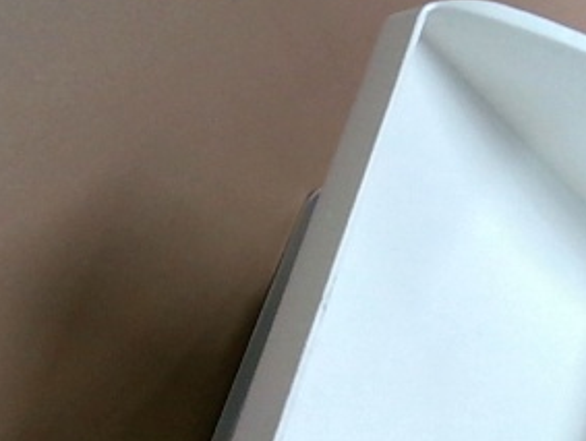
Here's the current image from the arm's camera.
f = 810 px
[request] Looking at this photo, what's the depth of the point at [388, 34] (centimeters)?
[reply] Approximately 20 cm.
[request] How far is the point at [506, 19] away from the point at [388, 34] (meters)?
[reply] Straight line: 0.03 m.
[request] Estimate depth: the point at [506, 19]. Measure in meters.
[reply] Depth: 0.20 m.
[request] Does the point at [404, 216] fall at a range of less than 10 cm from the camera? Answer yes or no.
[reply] no
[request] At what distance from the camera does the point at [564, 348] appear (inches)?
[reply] Close to 10 in.
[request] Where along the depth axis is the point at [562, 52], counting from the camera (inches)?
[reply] About 8 in.
